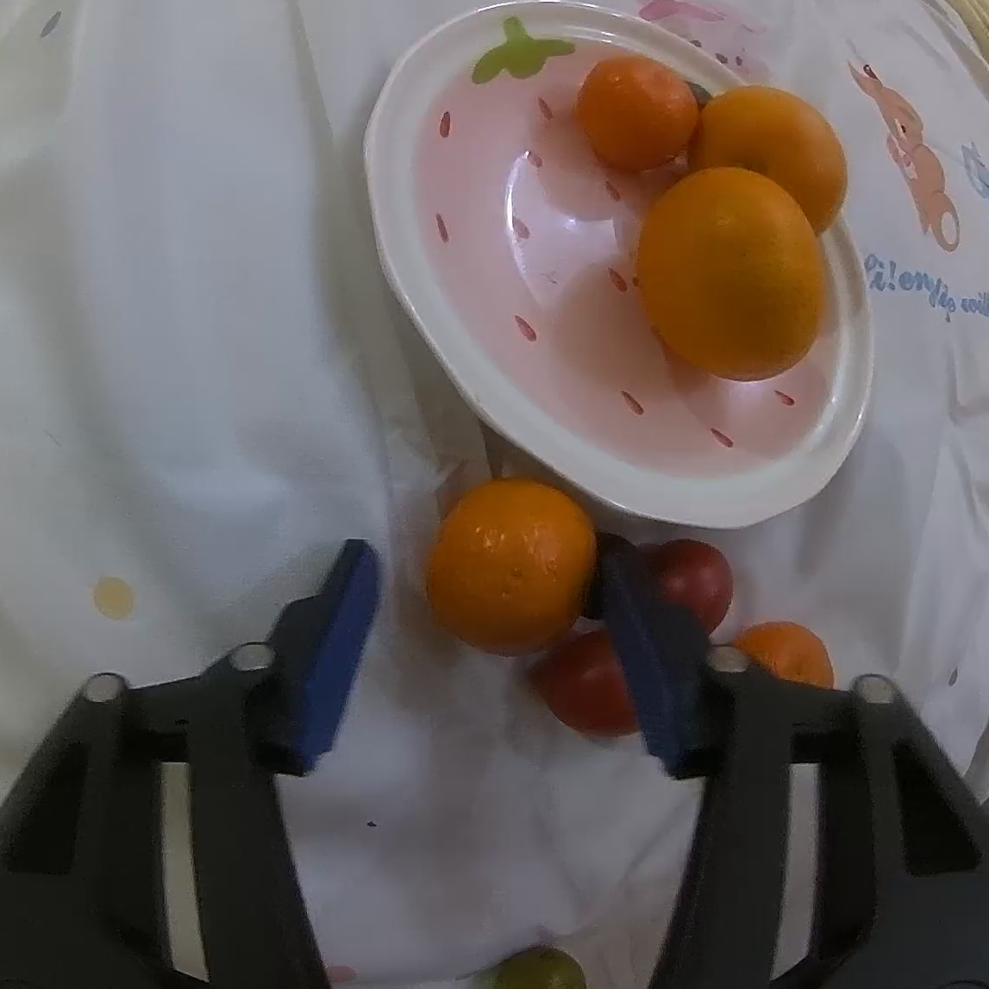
How far is it from the orange seen at (x=510, y=562) over to the white cloth seen at (x=151, y=364)?
(1) 9.4 centimetres
(2) 6.5 centimetres
1

Would a 1.8 centimetres slot accommodate the orange seen at (x=510, y=562) widthwise?
(1) Yes
(2) No
2

